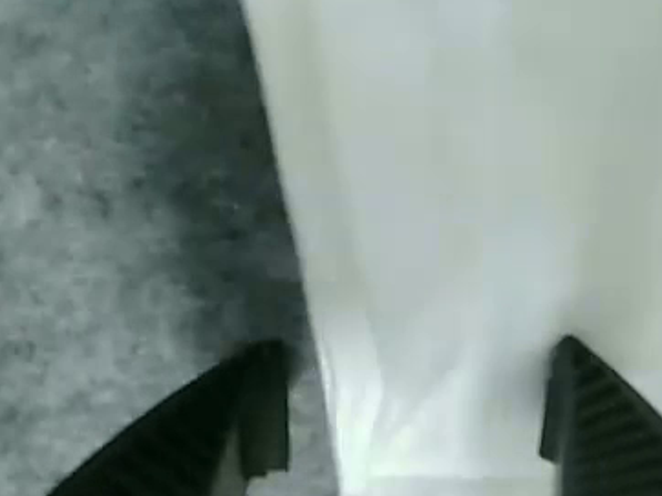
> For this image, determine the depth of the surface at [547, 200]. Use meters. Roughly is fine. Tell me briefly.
Along the camera's viewing axis, the surface at [547, 200] is 0.11 meters out.
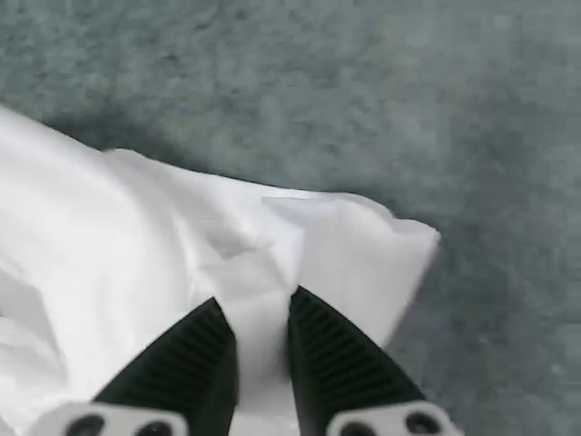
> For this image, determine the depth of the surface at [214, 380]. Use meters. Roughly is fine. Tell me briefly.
Along the camera's viewing axis, the surface at [214, 380] is 0.09 meters out.
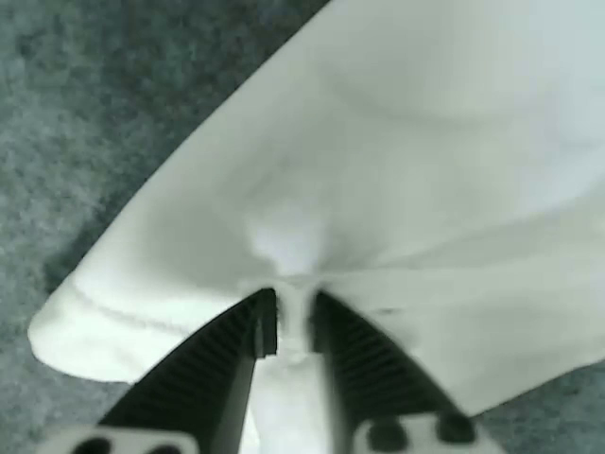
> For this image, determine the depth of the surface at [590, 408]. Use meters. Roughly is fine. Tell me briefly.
Along the camera's viewing axis, the surface at [590, 408] is 0.16 meters out.
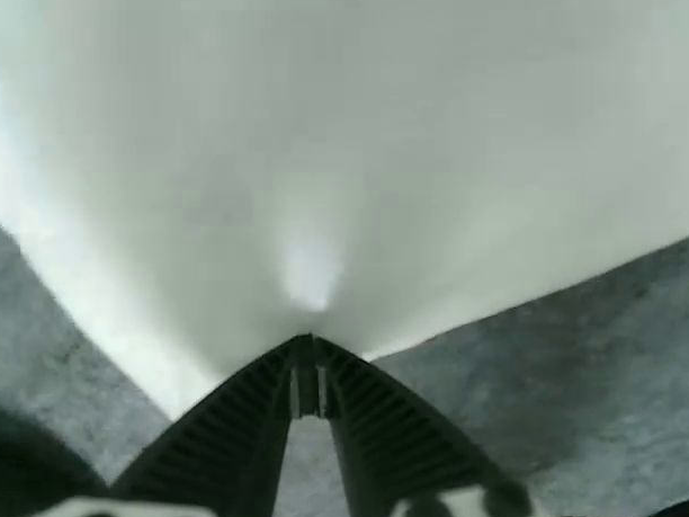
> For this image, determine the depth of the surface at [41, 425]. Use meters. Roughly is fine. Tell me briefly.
Along the camera's viewing axis, the surface at [41, 425] is 0.14 meters out.
